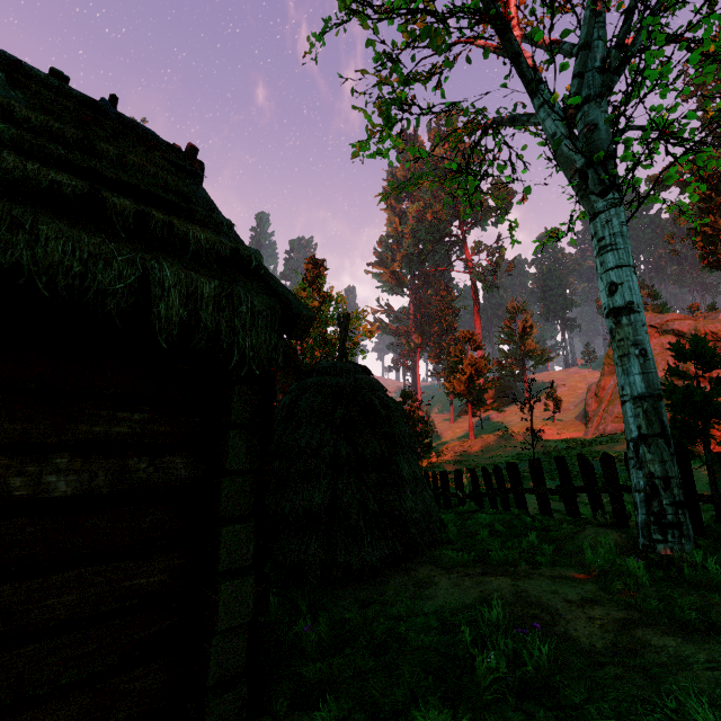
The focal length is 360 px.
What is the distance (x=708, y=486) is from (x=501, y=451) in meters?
16.5

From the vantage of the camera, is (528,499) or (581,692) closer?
(581,692)

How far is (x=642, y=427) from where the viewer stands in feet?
18.0

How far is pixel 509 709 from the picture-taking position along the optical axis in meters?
2.37

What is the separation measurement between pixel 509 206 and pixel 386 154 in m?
62.7

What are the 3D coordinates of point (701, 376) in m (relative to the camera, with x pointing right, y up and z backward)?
(18.92, -0.91, -20.02)

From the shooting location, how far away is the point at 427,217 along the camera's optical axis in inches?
2559

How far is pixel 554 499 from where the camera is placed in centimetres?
1353

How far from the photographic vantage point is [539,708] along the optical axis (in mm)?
2326

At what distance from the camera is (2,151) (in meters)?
2.51

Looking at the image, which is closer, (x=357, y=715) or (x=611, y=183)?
(x=357, y=715)

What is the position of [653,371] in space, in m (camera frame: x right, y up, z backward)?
(4.55, -0.17, -5.59)

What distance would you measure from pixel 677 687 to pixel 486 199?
230 ft

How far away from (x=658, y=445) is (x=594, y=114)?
5.98 m

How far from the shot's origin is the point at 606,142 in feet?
21.2

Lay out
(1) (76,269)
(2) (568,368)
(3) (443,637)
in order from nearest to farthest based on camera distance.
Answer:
(1) (76,269), (3) (443,637), (2) (568,368)

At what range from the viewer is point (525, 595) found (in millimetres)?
3588

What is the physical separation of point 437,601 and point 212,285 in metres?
3.73

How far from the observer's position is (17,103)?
12.1 feet

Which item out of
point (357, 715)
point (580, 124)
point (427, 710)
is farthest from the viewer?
point (580, 124)

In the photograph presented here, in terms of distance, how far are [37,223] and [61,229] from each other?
114mm

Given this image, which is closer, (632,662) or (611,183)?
(632,662)

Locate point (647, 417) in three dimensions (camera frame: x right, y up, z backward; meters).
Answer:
(4.36, -0.86, -5.48)
